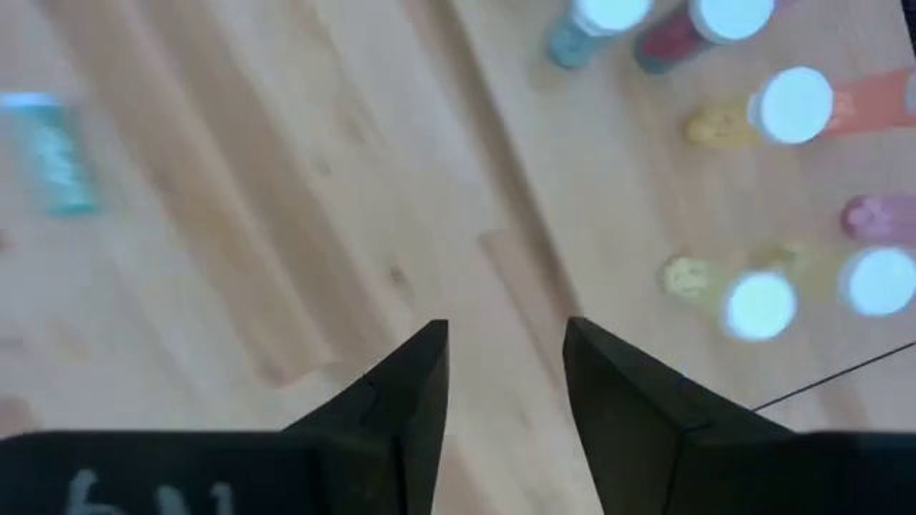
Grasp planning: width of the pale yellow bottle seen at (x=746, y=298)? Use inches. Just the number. 1.0
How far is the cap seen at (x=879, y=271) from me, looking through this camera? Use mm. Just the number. 175
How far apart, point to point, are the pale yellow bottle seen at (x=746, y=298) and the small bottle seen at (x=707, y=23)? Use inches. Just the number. 4.0
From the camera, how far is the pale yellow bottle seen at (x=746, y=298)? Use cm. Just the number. 17.5
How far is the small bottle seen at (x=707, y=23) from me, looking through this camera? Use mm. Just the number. 159
